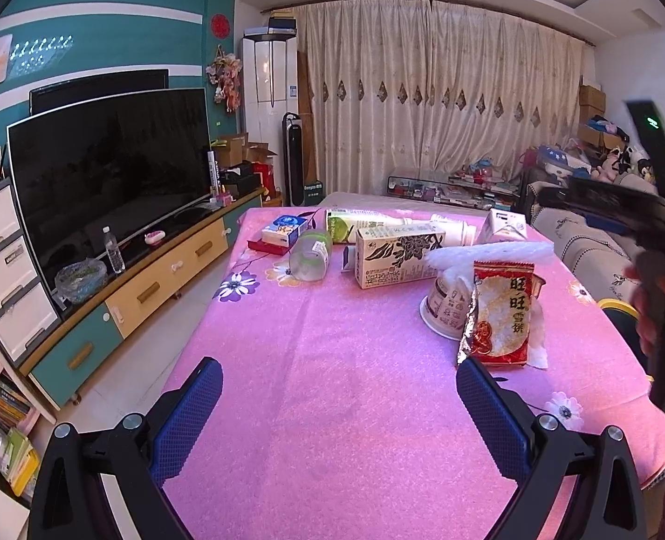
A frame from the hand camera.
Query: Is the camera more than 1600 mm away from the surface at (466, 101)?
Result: Yes.
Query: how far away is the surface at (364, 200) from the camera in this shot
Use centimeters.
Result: 252.7 cm.
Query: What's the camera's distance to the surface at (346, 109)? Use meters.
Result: 2.590 m.
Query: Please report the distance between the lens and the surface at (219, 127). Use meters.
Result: 2.167 m.
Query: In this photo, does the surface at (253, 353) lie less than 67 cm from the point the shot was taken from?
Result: Yes.
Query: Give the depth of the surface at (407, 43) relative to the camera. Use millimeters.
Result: 2090 mm.
